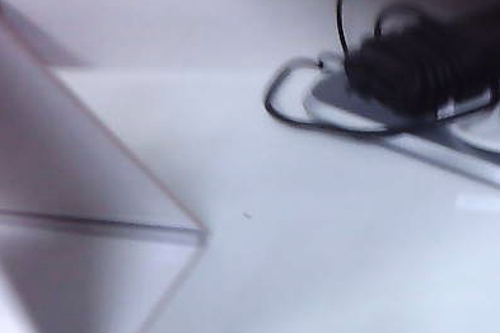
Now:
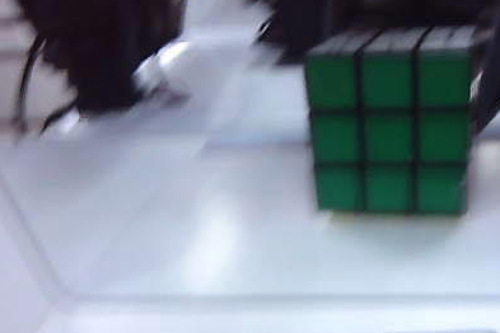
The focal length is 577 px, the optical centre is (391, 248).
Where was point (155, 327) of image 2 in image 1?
out of view
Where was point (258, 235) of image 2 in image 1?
out of view
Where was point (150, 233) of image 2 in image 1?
out of view
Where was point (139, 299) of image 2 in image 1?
out of view
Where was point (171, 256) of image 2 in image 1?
out of view
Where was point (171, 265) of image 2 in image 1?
out of view
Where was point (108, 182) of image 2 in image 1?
out of view
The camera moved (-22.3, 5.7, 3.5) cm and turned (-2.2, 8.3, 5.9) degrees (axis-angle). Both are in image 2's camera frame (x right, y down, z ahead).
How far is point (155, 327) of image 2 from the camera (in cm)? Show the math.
In image 1: out of view, so can't triangulate
Depth by eye ≈ 17.9 cm
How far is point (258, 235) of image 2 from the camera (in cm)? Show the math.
In image 1: out of view, so can't triangulate
Depth by eye ≈ 20.2 cm
